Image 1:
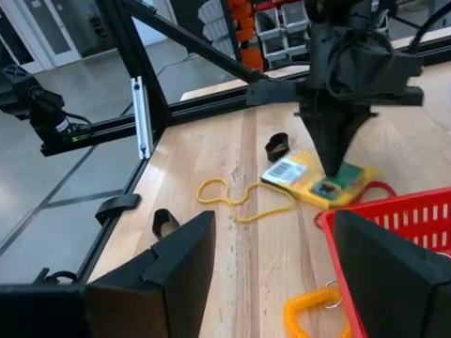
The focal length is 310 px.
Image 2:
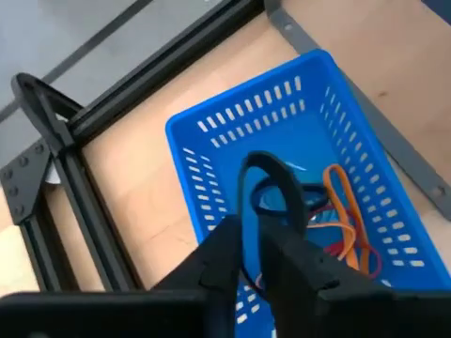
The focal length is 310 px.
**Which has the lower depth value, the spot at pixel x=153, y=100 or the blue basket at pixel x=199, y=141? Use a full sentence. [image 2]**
When the spot at pixel x=153, y=100 and the blue basket at pixel x=199, y=141 are compared by distance to the camera, the closer is the blue basket at pixel x=199, y=141.

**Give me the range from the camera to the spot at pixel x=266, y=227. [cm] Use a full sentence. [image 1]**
The distance from the camera to the spot at pixel x=266, y=227 is 31.4 centimetres.

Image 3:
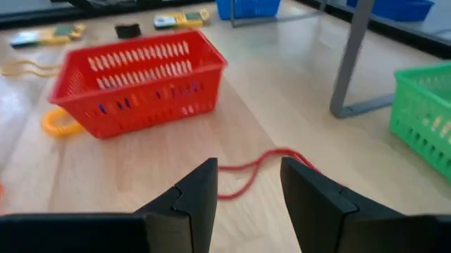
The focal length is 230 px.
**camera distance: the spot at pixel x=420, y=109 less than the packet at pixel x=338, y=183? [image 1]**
no

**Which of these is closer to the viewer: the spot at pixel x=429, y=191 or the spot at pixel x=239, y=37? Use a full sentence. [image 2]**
Of the two, the spot at pixel x=429, y=191 and the spot at pixel x=239, y=37, the one nearest the camera is the spot at pixel x=429, y=191.

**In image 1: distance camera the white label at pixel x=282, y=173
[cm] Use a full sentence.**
Relative to the camera, the white label at pixel x=282, y=173 sits at a depth of 37.4 centimetres.

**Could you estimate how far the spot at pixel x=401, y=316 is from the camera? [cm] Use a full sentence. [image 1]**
The camera depth at the spot at pixel x=401, y=316 is 6.5 centimetres.

